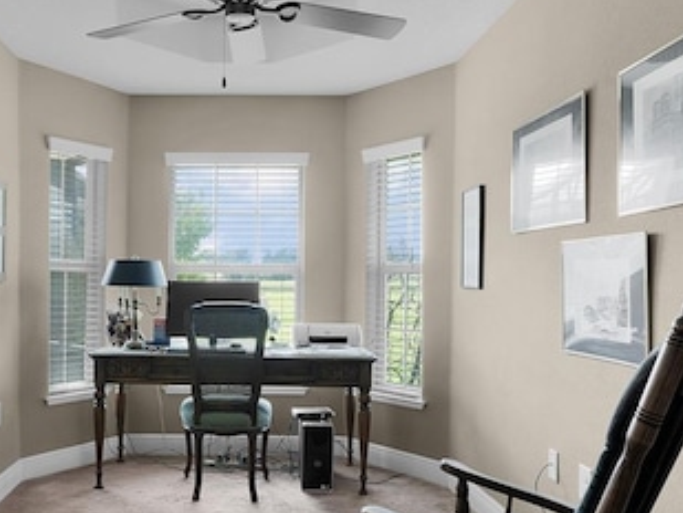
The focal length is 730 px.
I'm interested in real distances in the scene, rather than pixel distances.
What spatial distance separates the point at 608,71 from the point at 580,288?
0.78 m

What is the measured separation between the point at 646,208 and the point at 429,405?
7.96 feet

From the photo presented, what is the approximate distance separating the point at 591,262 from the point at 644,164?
0.44 meters

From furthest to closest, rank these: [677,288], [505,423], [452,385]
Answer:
[452,385]
[505,423]
[677,288]

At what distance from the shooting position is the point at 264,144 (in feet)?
16.9

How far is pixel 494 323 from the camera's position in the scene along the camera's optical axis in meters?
3.87

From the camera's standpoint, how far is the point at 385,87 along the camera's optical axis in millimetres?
4979

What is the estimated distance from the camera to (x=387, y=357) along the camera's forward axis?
4980mm

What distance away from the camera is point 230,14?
264cm

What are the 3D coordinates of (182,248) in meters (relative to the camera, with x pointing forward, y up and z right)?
(5.07, 0.06, -1.14)

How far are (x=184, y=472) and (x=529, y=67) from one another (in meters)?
2.95

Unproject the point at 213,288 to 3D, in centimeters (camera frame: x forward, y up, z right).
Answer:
(463, -21, -84)

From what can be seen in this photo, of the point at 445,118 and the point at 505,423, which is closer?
the point at 505,423

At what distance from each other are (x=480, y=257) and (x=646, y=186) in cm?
159

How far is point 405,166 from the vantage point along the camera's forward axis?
16.1 ft

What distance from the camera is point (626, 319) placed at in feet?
8.45

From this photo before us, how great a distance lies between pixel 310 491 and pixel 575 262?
205 centimetres

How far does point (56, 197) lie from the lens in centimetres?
444

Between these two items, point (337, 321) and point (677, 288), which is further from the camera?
point (337, 321)

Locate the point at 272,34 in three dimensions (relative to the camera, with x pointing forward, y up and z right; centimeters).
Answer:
(403, 121, -39)

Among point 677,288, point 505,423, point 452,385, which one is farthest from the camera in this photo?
point 452,385

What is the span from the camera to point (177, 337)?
461 cm

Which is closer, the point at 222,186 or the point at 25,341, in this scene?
the point at 25,341
